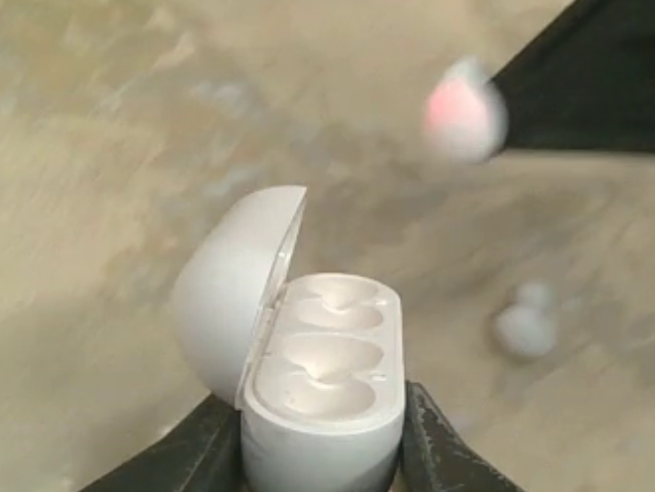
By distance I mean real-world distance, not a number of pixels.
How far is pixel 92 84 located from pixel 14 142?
1.30 inches

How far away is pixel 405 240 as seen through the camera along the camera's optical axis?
0.868 feet

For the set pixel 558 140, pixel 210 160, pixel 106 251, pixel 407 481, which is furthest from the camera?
pixel 210 160

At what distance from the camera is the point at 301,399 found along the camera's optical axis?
0.360ft

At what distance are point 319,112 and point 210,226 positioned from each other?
0.221 ft

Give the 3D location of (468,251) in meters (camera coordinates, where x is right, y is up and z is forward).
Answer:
(0.050, -0.002, 0.274)

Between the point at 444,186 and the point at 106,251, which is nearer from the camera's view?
the point at 106,251

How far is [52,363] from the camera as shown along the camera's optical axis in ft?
0.644

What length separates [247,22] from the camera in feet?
0.943

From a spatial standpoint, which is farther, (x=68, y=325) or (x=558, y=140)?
(x=68, y=325)

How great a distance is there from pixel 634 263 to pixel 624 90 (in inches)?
6.85

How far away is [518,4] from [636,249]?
0.436 ft

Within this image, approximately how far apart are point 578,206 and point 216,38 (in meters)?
0.155

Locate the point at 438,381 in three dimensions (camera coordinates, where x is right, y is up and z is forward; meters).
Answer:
(0.035, -0.043, 0.241)

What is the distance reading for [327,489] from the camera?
4.15 inches

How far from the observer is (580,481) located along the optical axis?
0.243 meters

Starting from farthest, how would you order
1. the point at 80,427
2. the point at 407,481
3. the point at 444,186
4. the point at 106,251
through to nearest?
the point at 444,186 → the point at 106,251 → the point at 80,427 → the point at 407,481

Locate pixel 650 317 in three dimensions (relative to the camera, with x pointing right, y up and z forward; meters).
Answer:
(0.126, -0.028, 0.296)

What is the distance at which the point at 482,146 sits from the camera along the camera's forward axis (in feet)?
0.520

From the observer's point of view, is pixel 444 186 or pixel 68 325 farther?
pixel 444 186

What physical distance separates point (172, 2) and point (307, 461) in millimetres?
213

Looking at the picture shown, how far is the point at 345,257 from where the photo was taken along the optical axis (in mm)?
250

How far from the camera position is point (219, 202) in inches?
9.52
